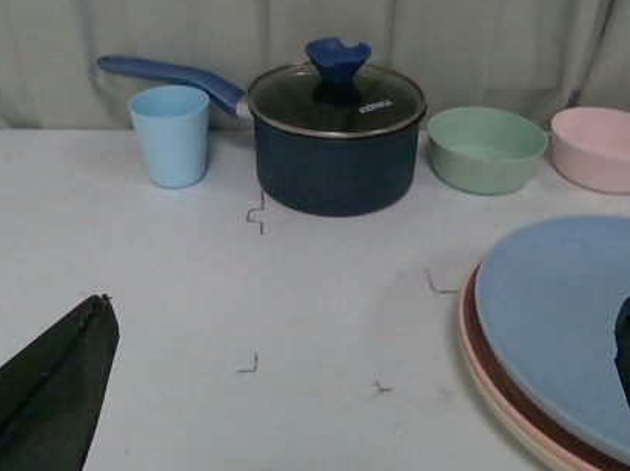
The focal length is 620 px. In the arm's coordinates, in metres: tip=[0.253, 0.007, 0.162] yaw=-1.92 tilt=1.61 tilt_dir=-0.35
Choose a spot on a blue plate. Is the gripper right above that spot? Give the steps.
Blue plate: pixel (555, 282)
Where the gripper would land: below the image
Offset right in the image ≈ 0.192 m
Offset up in the image ≈ 0.291 m
Image right, in the arm's axes = (cos(yaw), sin(yaw)) = (cos(-1.92), sin(-1.92)) = (-0.342, -0.940)
Image up, in the arm's axes = (-sin(yaw), cos(yaw)) = (0.940, -0.342)
Move = offset right · image right + offset up · image up = 0.192 · (-0.342, -0.940) + 0.291 · (0.940, -0.342) = (0.208, -0.280) m
Target = tip + move = (0.253, 0.007) + (0.208, -0.280) = (0.461, -0.273) m
Length of the move = √(0.208² + (-0.280)²) = 0.349 m
Lined up (within 0.02 m)? 0.349 ≥ 0.02, so no
